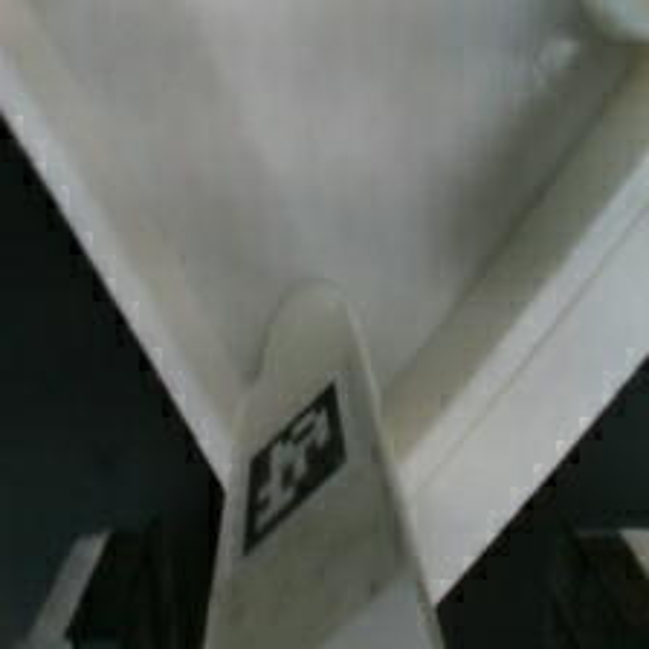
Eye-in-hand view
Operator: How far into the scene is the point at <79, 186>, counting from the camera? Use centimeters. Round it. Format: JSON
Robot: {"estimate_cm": 10}
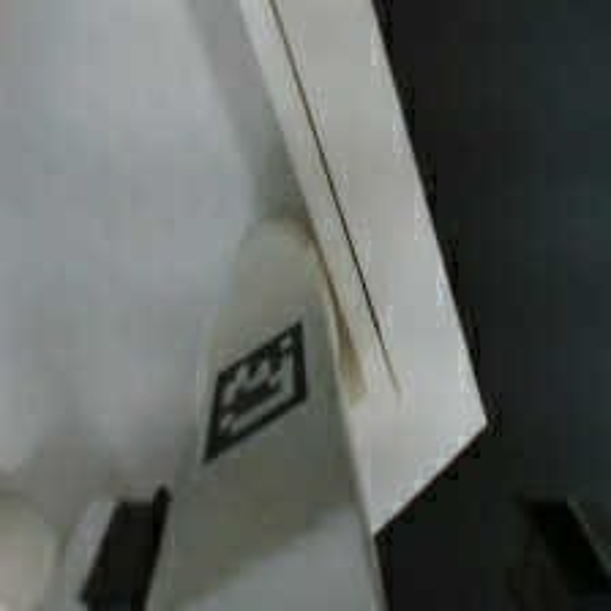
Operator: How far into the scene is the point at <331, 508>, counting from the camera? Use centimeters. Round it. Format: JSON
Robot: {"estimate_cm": 6}
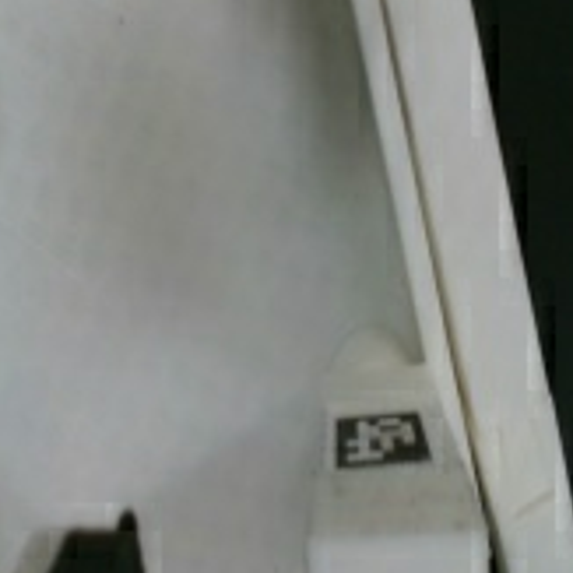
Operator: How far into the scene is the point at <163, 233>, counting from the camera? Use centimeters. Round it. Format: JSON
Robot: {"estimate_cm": 18}
